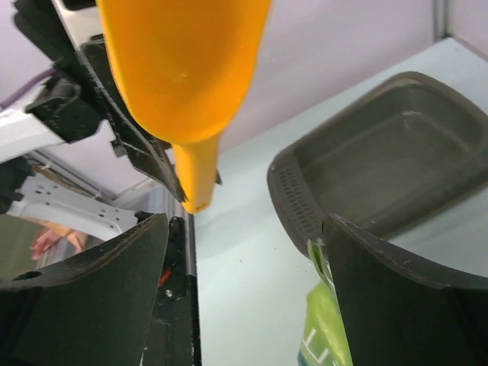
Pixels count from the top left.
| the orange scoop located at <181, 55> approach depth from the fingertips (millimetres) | 32 |
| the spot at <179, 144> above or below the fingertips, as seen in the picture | above |
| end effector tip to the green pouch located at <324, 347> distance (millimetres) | 193 |
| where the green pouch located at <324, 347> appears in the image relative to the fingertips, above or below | below |
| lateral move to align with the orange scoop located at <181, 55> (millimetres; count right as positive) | -24 |
